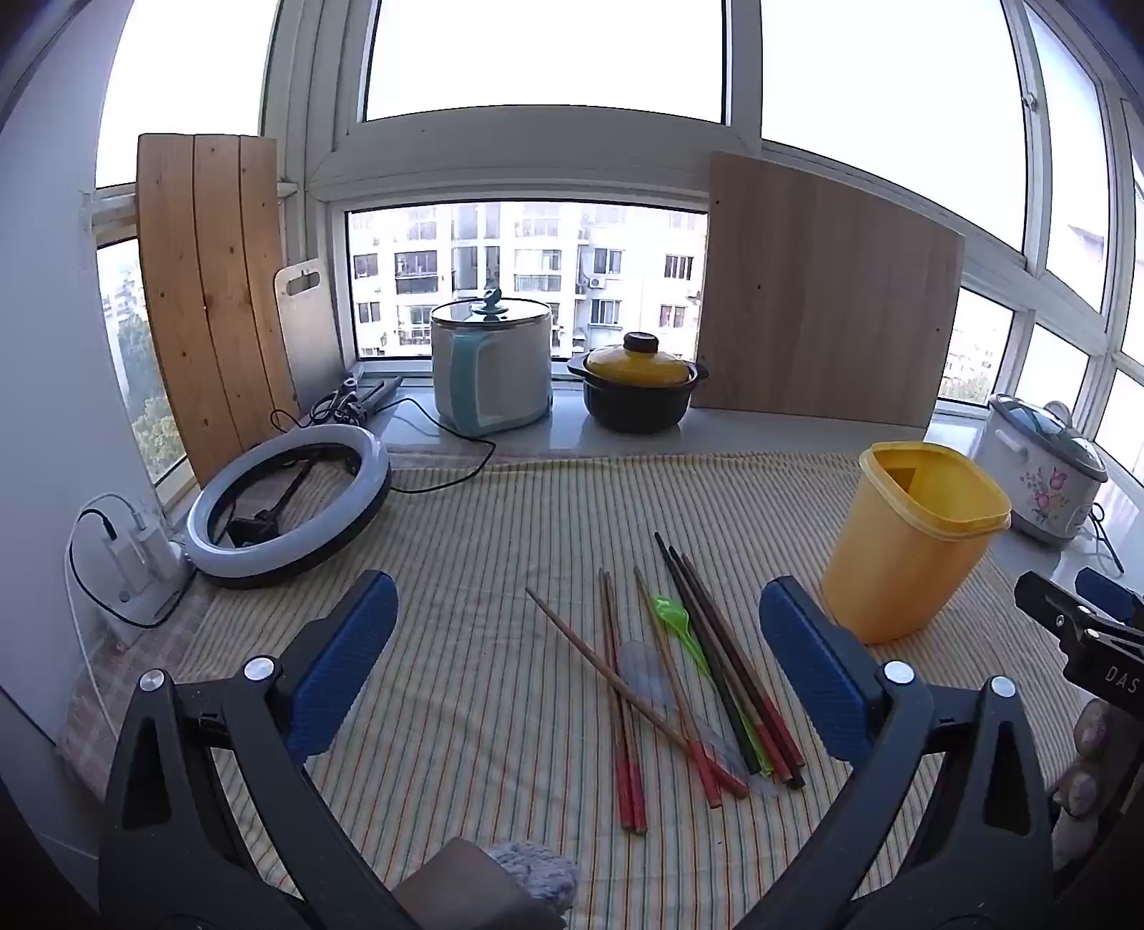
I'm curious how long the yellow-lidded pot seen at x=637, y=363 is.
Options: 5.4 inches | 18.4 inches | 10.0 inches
5.4 inches

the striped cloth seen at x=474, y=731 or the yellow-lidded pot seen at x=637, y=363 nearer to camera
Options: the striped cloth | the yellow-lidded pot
the striped cloth

